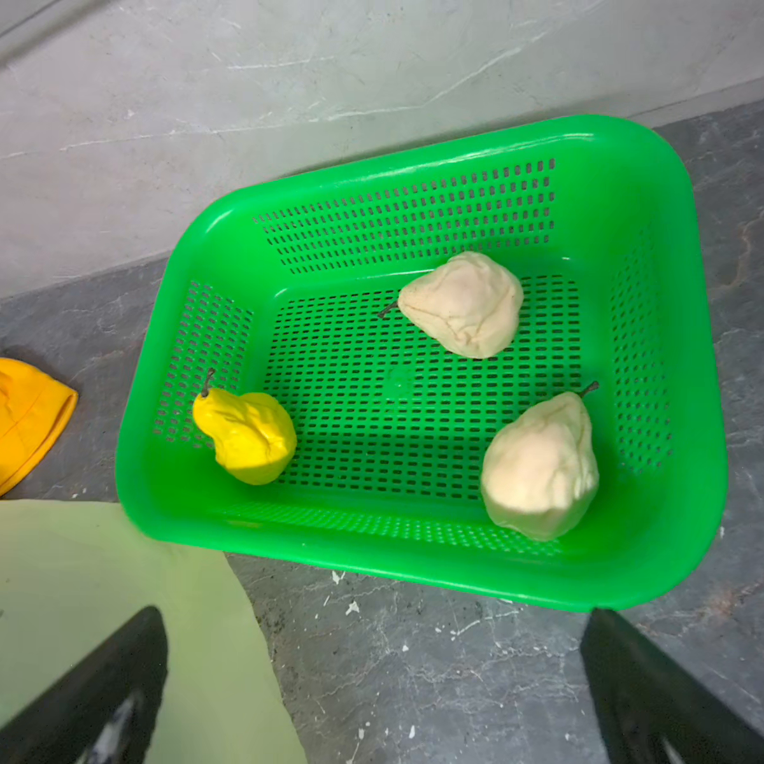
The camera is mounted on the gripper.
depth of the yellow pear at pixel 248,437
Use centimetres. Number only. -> 33
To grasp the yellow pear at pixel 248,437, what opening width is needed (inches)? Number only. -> 3
